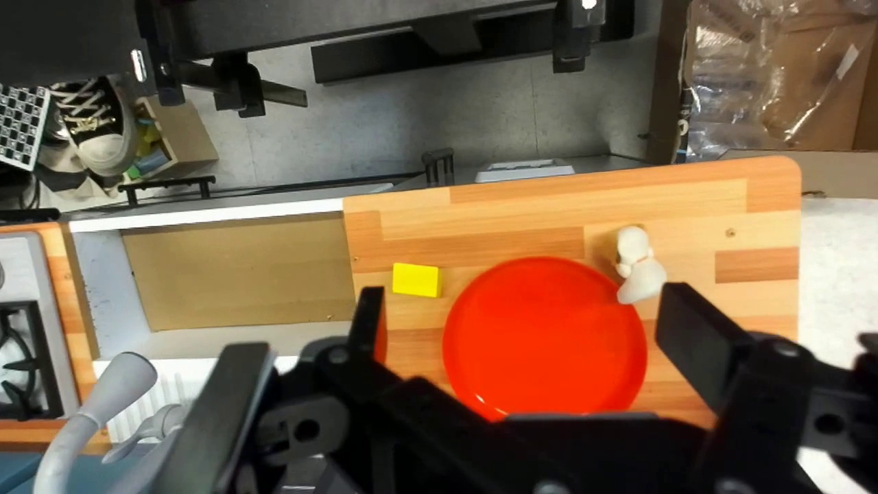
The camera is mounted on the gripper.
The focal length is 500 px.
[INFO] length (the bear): 2.5 inches.
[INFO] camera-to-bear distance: 16.7 inches.
